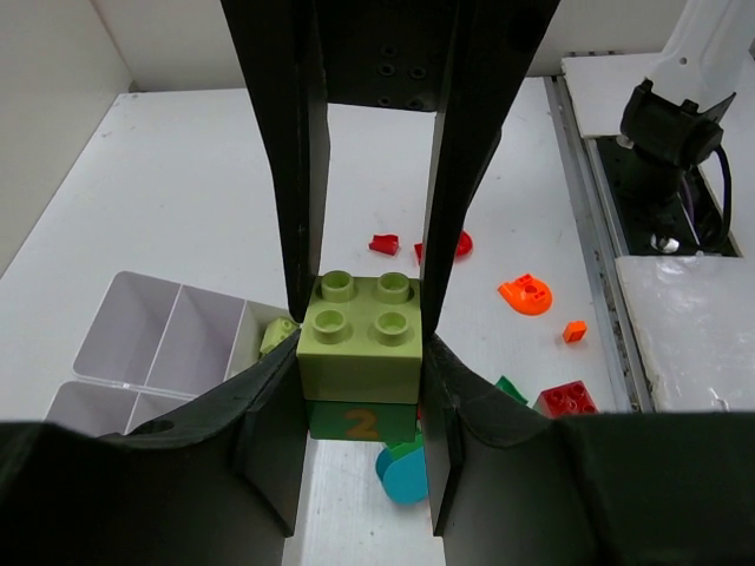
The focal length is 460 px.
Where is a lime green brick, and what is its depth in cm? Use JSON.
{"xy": [360, 341], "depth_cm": 11.8}
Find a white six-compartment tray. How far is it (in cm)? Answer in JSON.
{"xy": [166, 341], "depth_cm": 36.7}
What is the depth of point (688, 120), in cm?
42.3
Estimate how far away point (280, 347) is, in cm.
12.7
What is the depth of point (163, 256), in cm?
55.9
